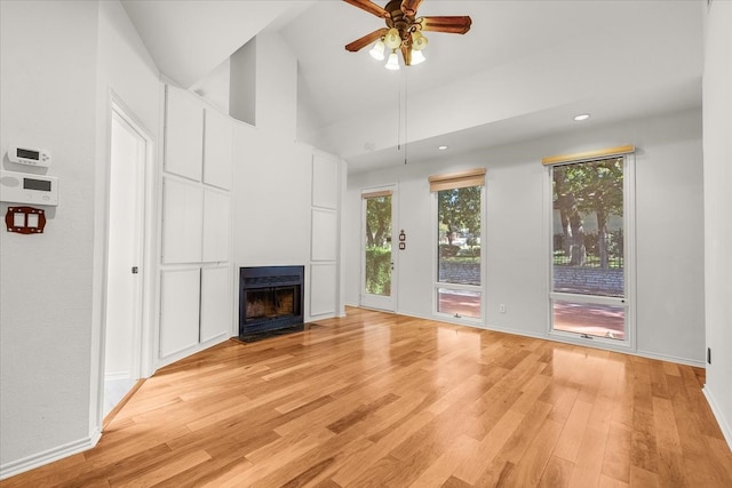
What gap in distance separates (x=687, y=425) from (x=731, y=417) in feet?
0.96

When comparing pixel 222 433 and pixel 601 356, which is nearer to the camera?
pixel 222 433

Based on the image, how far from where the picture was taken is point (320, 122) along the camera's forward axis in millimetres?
5840

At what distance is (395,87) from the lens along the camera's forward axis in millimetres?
4738

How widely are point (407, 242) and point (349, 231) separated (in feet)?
4.77

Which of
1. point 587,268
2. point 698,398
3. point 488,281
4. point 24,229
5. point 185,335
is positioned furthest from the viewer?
point 488,281

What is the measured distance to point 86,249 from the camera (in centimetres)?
190

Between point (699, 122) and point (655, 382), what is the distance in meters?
2.68

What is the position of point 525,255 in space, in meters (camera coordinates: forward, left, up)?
(4.56, -2.16, -0.16)

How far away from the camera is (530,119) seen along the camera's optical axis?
3.88m

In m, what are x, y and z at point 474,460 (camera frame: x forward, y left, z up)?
(1.83, -0.59, -1.17)

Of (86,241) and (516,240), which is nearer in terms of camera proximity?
(86,241)

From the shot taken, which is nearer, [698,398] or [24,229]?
[24,229]

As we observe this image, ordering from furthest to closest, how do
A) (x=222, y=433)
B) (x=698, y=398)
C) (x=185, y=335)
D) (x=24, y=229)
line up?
(x=185, y=335) → (x=698, y=398) → (x=222, y=433) → (x=24, y=229)

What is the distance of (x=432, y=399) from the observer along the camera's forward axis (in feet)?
8.39

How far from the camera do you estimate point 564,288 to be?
14.2 feet

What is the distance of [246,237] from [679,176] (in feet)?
16.2

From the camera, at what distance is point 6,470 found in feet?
5.40

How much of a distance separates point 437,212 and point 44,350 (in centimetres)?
483

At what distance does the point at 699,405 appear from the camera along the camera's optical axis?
2.52 meters

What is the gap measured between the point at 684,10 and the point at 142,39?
4587 mm

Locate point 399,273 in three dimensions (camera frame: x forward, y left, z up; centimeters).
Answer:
(593, -59, -52)

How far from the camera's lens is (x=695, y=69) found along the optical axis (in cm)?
292
